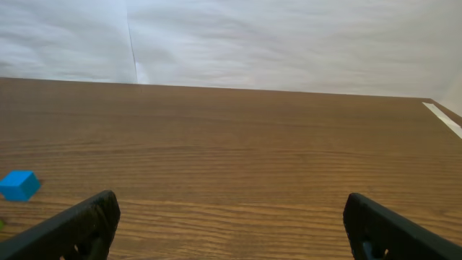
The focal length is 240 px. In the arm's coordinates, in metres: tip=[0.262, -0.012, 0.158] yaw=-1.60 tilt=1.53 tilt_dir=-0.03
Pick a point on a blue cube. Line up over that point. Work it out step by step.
Blue cube: pixel (18, 185)
Spot straight below the gripper: below the picture
Error right in the picture ≈ -0.256 m
Error up in the picture ≈ 0.142 m
Picture right, in the arm's axes = (cos(yaw), sin(yaw)) = (cos(-1.60), sin(-1.60)) = (-0.029, -1.000)
Picture up, in the arm's axes = (-sin(yaw), cos(yaw)) = (1.000, -0.029)
Move = error right * picture right + error up * picture up = -0.256 * (-0.029, -1.000) + 0.142 * (1.000, -0.029) = (0.149, 0.252) m
Target = tip + move = (0.262, -0.012) + (0.149, 0.252) = (0.411, 0.240) m
Distance to move = sqrt(0.149^2 + 0.252^2) = 0.293 m
Lined up already (within 0.02 m)? 0.293 >= 0.02, so no
